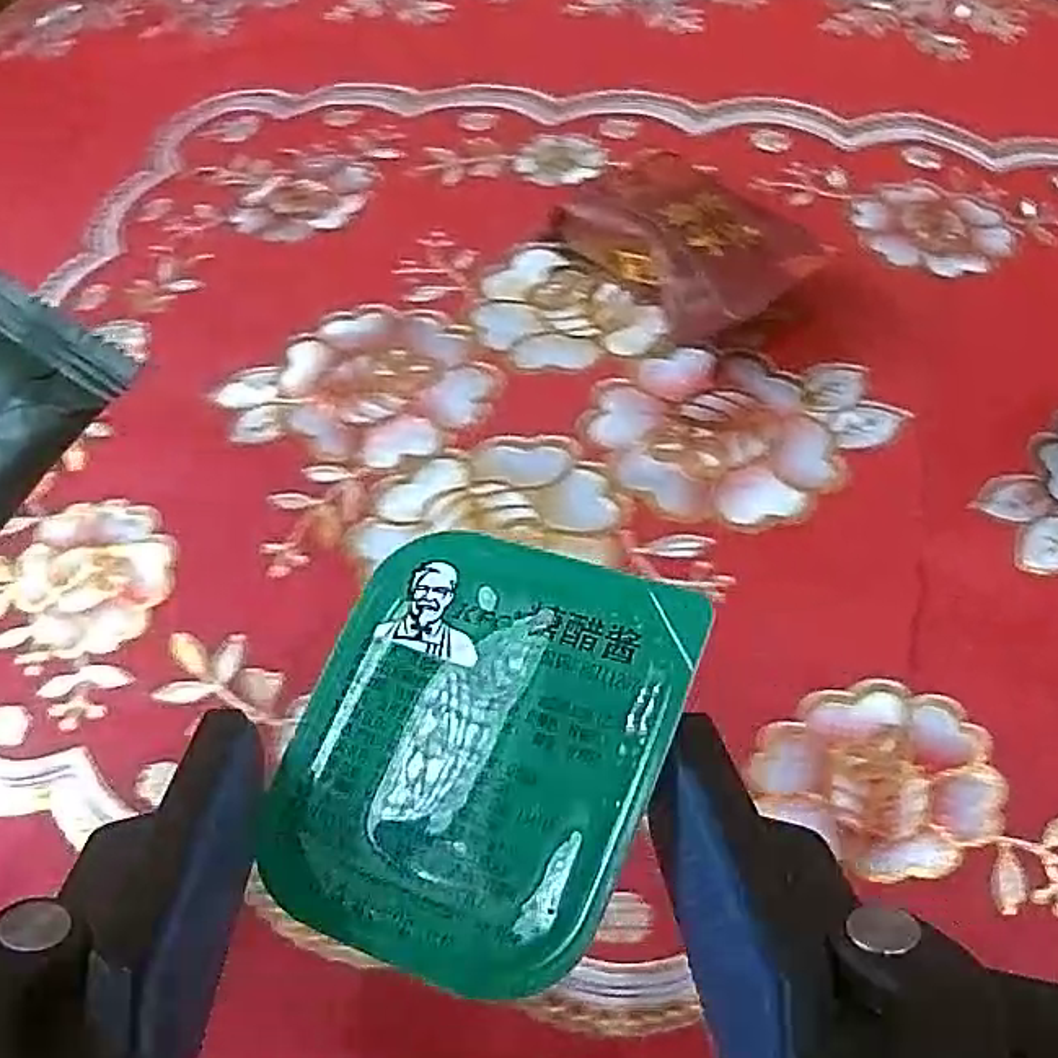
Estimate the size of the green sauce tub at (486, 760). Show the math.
Real size ≈ 5.3 cm
Edges: (387, 966), (560, 554)
Size in pixels = sqrt((560 - 387)^2 + (966 - 554)^2) = 447 px
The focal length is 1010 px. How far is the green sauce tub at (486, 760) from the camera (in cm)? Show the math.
Distance = focal length * real size / size in pixels = 1010 * 5.3 / 447 = 12.0 cm
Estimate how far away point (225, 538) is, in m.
0.25
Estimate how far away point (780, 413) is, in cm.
23.9
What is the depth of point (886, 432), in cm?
22.8
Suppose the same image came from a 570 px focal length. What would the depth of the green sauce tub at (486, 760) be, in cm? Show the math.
Distance = focal length * real size / size in pixels = 570 * 5.3 / 447 = 6.8 cm
